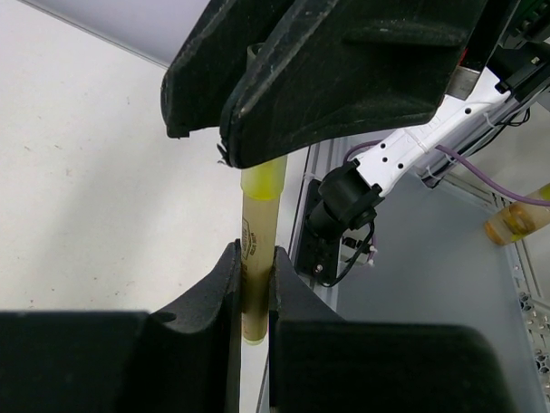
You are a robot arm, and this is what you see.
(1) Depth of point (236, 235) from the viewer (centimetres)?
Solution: ~54.0cm
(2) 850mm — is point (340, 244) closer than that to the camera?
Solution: Yes
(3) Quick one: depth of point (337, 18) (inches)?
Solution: ~2.7in
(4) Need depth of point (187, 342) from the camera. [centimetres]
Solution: ~4.7cm
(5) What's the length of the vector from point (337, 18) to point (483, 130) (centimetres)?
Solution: ~72.7cm
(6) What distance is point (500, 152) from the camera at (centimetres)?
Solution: ~79.9cm
